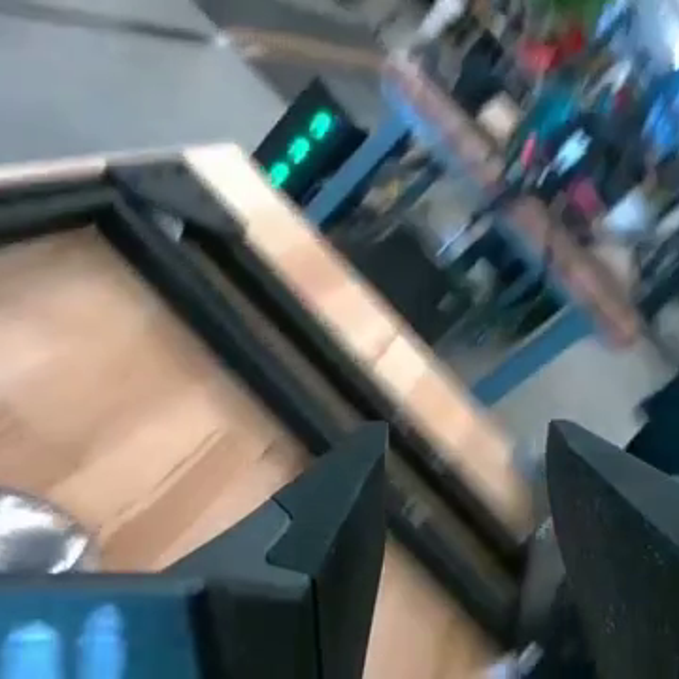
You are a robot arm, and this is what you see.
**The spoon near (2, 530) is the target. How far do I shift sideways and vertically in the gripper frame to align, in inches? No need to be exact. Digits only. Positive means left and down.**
[+6, +3]

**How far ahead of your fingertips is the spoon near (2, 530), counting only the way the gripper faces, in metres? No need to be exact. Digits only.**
0.06

